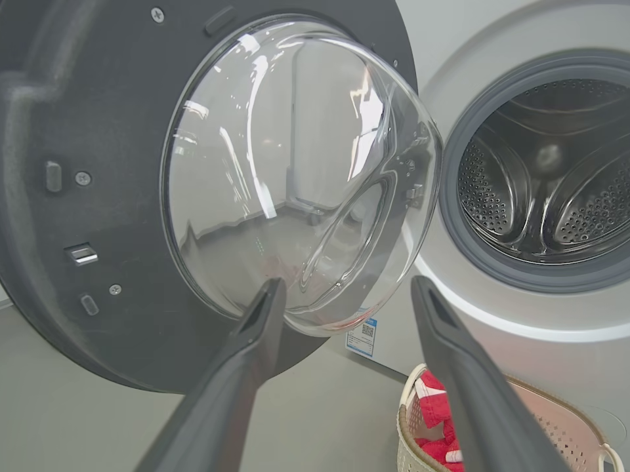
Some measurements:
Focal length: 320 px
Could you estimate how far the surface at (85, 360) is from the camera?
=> Around 19.5 cm
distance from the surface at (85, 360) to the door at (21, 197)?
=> Around 10.0 cm
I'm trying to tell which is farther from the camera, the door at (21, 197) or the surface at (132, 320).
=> The surface at (132, 320)
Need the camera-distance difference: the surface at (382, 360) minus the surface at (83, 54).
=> Around 50.8 cm
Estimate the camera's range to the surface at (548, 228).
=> Around 67.4 cm
